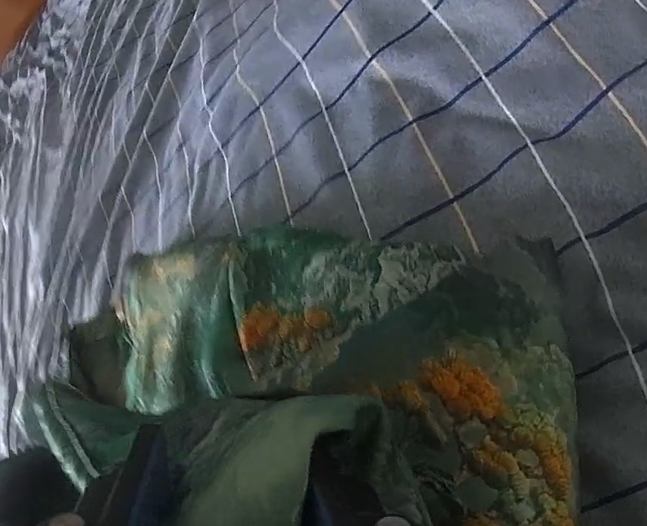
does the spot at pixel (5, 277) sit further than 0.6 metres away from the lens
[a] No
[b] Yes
b
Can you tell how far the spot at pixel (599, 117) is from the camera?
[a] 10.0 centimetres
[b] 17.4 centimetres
b
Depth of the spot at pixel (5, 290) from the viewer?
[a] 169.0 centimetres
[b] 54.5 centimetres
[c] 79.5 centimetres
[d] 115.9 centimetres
c
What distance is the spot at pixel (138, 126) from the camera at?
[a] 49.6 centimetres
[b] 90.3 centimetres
a
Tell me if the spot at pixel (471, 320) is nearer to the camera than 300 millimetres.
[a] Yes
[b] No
a
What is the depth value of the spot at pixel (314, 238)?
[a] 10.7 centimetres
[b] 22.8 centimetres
b
